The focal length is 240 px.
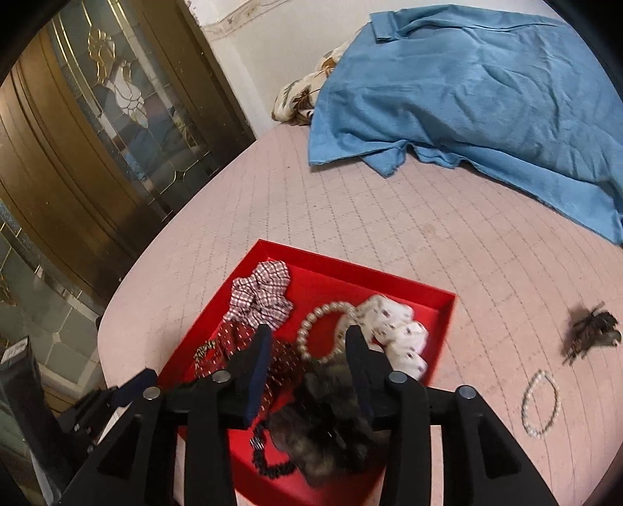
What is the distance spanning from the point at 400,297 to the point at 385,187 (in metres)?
0.20

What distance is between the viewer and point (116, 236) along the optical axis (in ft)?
2.18

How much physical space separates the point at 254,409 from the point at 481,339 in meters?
0.21

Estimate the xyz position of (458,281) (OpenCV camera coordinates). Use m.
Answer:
(0.163, 0.014, 0.221)

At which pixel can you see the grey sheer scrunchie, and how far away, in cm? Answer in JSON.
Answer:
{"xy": [331, 420], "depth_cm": 14.1}

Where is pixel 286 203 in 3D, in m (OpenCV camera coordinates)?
(-0.035, -0.112, 0.398)

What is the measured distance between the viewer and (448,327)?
0.542ft

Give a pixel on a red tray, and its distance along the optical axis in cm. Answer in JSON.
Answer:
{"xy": [351, 284], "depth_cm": 25.7}

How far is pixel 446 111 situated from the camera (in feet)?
0.93

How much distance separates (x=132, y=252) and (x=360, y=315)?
2.945ft

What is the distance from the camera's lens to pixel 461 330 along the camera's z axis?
0.19m

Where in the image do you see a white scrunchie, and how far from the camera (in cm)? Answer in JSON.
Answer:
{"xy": [397, 331], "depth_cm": 18.5}

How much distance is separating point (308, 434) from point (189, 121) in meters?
1.06

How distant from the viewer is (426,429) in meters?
0.05

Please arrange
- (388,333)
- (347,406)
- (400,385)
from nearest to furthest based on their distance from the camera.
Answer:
(400,385) → (347,406) → (388,333)

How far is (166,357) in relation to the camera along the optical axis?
10.51 inches

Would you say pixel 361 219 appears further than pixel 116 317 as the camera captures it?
No

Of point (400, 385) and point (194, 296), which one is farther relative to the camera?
point (194, 296)

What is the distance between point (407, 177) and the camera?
1.150ft

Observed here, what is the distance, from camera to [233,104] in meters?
0.85
